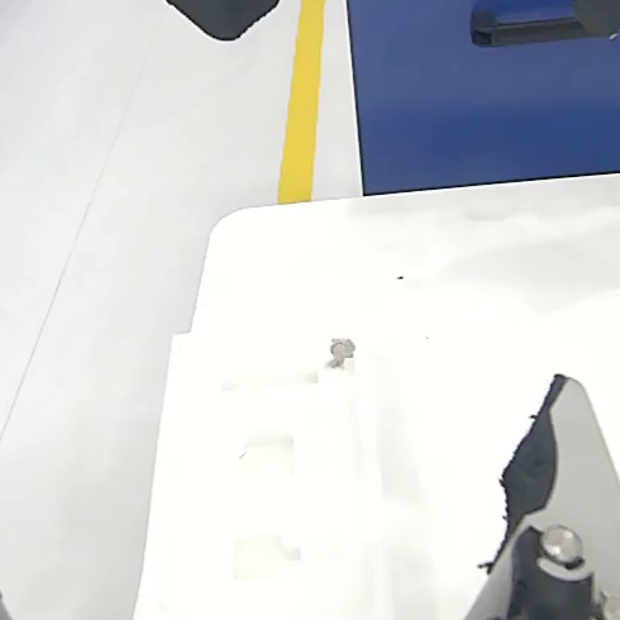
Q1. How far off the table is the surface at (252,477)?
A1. Its height is 31 millimeters.

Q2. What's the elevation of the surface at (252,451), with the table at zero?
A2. Its height is 29 millimeters.

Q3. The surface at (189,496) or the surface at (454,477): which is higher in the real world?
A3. The surface at (189,496) is higher.

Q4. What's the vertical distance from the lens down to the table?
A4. It's 514 millimeters up.

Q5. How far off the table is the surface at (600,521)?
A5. Its height is 420 millimeters.

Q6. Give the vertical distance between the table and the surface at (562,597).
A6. Its height is 426 millimeters.

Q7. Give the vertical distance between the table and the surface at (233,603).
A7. Its height is 36 millimeters.

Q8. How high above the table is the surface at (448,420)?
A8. Its height is 0 millimeters.

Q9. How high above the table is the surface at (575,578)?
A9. Its height is 424 millimeters.

